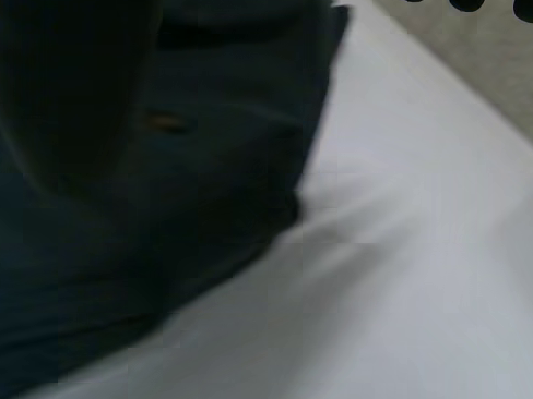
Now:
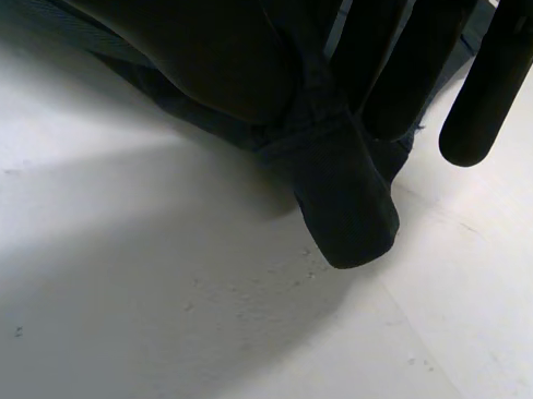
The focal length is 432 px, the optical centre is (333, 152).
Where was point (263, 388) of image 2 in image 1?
[300, 393]
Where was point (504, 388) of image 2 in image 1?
[446, 382]
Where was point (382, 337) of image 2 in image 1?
[366, 356]
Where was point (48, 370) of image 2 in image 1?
[189, 391]
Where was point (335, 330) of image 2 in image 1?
[337, 355]
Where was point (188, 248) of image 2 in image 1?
[244, 313]
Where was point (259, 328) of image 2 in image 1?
[293, 358]
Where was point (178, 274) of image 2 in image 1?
[242, 330]
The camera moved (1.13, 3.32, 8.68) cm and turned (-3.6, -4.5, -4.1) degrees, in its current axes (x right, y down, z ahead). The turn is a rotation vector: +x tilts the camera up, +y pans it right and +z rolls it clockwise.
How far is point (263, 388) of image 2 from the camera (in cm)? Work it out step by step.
In image 1: (300, 393)
Lens distortion: small
Without the rotation = (300, 393) rotated by (3.6, 4.5, 4.1) degrees = (319, 356)
Disparity in x = 319 − 263 = 56 px
Pixels from centre = 319 − 333 = -14 px
Depth = (focal length × move right − pixels from centre × move ahead) / disparity = (432 × 1.13 − (-14) × 8.68) / 56 = (488.16 − (-121.52)) / 56 = 609.68 / 56 = 10.9 cm
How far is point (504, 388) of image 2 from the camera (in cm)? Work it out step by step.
In image 1: (446, 382)
Lens distortion: small
Without the rotation = (446, 382) rotated by (3.6, 4.5, 4.1) degrees = (463, 361)
Disparity in x = 463 − 504 = -41 px
Pixels from centre = 463 − 333 = 130 px
Depth = (focal length × move right − pixels from centre × move ahead) / disparity = (432 × 1.13 − 130 × 8.68) / (-41) = (488.16 − 1128.4) / (-41) = -640.24 / (-41) = 15.6 cm
